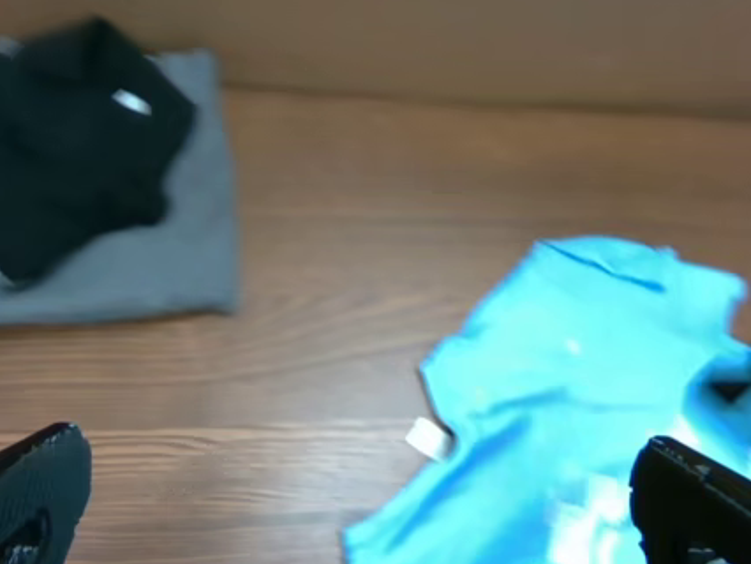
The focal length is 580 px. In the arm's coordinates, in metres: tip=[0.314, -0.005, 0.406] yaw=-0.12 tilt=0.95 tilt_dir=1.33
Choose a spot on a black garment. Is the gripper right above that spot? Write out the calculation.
Black garment: pixel (23, 157)
Where the gripper would land: (272, 531)
Error right in the picture ≈ -0.215 m
Error up in the picture ≈ 0.251 m
Picture right, in the arm's axes = (cos(yaw), sin(yaw)) = (cos(-0.12), sin(-0.12)) = (0.993, -0.120)
Picture up, in the arm's axes = (-sin(yaw), cos(yaw)) = (0.120, 0.993)
Move = error right * picture right + error up * picture up = -0.215 * (0.993, -0.120) + 0.251 * (0.120, 0.993) = (-0.183, 0.275) m
Goal = tip + move = (0.314, -0.005) + (-0.183, 0.275) = (0.131, 0.270) m
Length of the move = sqrt((-0.183)^2 + 0.275^2) = 0.330 m
Lined up (within 0.02 m)? 0.330 >= 0.02, so no
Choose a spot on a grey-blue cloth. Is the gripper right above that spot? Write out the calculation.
Grey-blue cloth: pixel (157, 270)
Where the gripper would land: (272, 531)
Error right in the picture ≈ -0.113 m
Error up in the picture ≈ 0.195 m
Picture right, in the arm's axes = (cos(yaw), sin(yaw)) = (cos(-0.12), sin(-0.12)) = (0.993, -0.120)
Picture up, in the arm's axes = (-sin(yaw), cos(yaw)) = (0.120, 0.993)
Move = error right * picture right + error up * picture up = -0.113 * (0.993, -0.120) + 0.195 * (0.120, 0.993) = (-0.089, 0.207) m
Goal = tip + move = (0.314, -0.005) + (-0.089, 0.207) = (0.225, 0.202) m
Length of the move = sqrt((-0.089)^2 + 0.207^2) = 0.225 m
Lined up (within 0.02 m)? 0.225 >= 0.02, so no
